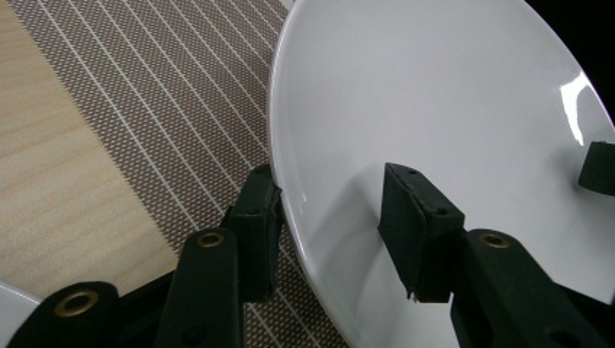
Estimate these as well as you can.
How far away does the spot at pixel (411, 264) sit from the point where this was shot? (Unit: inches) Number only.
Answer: 3.0
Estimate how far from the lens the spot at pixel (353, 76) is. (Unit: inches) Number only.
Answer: 4.3
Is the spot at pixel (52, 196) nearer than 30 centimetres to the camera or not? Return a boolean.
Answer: True
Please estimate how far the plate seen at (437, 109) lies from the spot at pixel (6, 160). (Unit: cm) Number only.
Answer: 17.7
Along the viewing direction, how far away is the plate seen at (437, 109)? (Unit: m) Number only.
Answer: 0.137
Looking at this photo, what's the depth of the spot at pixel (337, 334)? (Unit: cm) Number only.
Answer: 13.6
